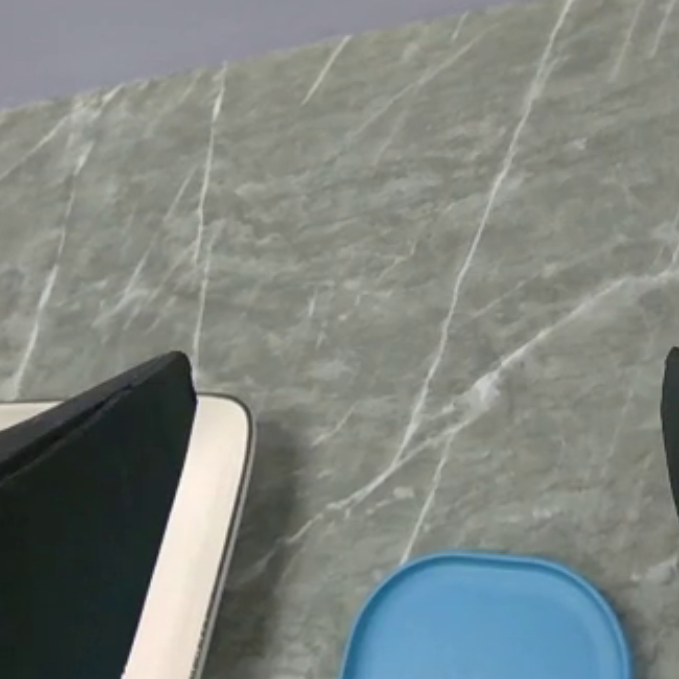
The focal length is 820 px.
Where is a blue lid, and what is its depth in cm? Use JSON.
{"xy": [487, 663], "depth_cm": 28.3}
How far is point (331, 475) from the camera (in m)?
0.352
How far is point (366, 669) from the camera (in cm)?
29.4
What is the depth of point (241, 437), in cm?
34.2
